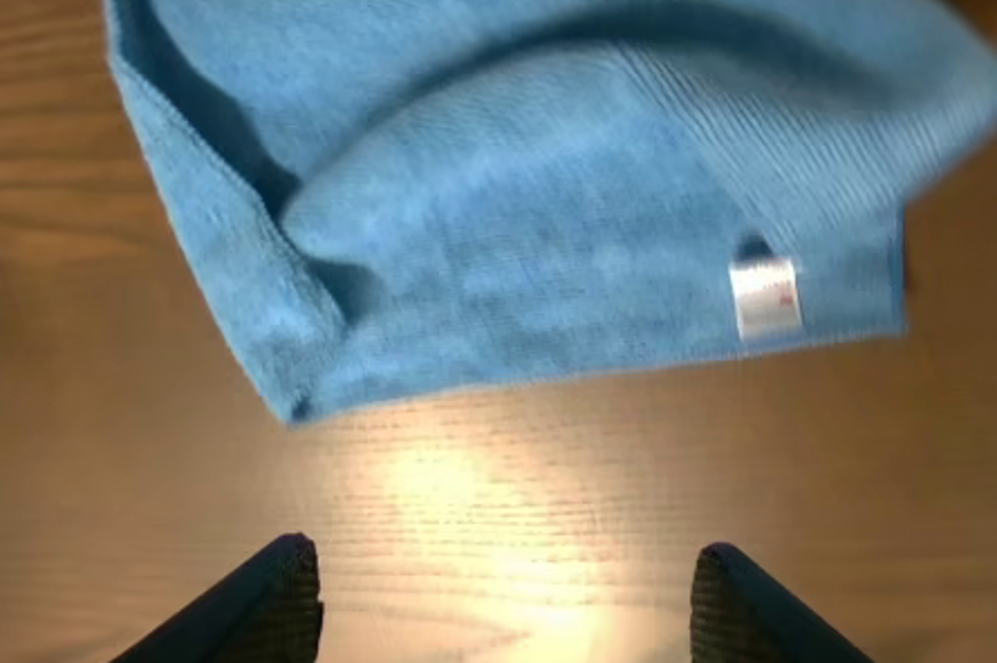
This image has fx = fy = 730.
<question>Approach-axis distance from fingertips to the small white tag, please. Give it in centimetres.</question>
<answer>15.9</answer>
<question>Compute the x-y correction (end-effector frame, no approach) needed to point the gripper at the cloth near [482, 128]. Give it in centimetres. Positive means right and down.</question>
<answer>(-0.8, -3.4)</answer>
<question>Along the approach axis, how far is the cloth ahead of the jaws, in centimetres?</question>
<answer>16.4</answer>
